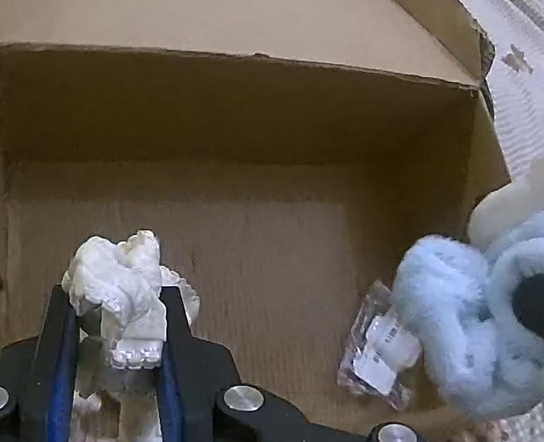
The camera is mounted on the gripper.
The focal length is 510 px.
[request] The spot at pixel 103,166 further away than the spot at pixel 129,11?
Options: Yes | No
[reply] Yes
[request] Checking: how far is the spot at pixel 355,389 from the spot at pixel 180,197?
Options: 16.0 centimetres | 51.9 centimetres | 35.1 centimetres | 23.7 centimetres
[reply] 16.0 centimetres
[request] In the actual world, the spot at pixel 366,165 is how far from the spot at pixel 397,16?
Options: 11.0 centimetres | 2.6 centimetres | 5.3 centimetres
[reply] 11.0 centimetres
[request] How far is the spot at pixel 366,165 beyond the spot at pixel 180,197 as seen from the camera?
Options: 3.1 centimetres | 6.7 centimetres
[reply] 6.7 centimetres
[request] Need depth of the spot at pixel 265,324 from the camera.
Options: 29.8 centimetres | 113.6 centimetres | 58.1 centimetres | 15.2 centimetres
[reply] 29.8 centimetres
[request] Work out how far the spot at pixel 355,389 is from the camera's viewpoint.
Options: 44.5 centimetres | 66.2 centimetres | 20.1 centimetres | 29.9 centimetres
[reply] 29.9 centimetres
